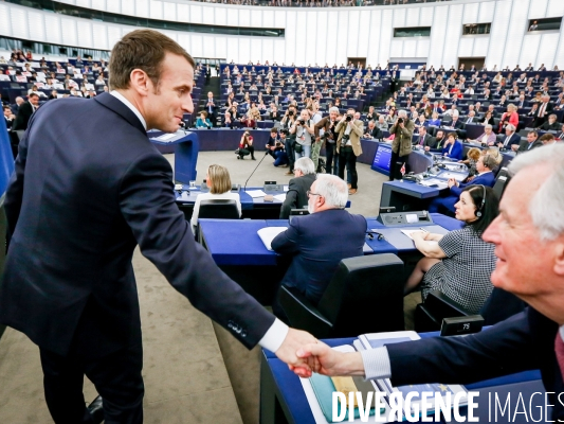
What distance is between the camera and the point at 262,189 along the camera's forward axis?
15.1 ft

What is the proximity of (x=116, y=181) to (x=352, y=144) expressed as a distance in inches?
232

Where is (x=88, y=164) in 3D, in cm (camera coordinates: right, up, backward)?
(-54, 13, -105)

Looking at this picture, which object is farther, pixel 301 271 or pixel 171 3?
pixel 171 3

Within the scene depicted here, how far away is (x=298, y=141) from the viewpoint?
7.70 m

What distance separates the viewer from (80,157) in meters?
1.06

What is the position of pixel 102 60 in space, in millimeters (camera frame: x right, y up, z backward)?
(-8421, 7066, -17657)

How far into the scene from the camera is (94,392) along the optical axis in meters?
2.10

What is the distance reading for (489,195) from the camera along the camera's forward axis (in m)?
2.38

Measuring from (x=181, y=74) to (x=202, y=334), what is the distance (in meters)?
1.99

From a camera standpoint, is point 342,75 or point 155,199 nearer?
point 155,199

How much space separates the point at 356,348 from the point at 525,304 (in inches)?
41.3

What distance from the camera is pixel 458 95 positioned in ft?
42.7

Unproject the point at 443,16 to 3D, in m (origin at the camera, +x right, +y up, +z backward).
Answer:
(8.63, 10.39, -19.66)

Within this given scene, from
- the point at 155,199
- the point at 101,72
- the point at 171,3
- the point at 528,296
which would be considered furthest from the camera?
the point at 171,3

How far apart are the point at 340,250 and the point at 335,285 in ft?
1.42

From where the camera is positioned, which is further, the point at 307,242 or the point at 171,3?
the point at 171,3

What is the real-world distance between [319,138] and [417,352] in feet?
20.8

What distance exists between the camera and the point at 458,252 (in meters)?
2.34

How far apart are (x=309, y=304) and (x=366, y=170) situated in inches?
285

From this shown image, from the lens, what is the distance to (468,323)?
1384 mm

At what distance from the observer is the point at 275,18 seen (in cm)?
2230

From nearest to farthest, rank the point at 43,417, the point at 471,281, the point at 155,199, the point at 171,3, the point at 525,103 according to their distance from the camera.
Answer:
the point at 155,199 < the point at 43,417 < the point at 471,281 < the point at 525,103 < the point at 171,3
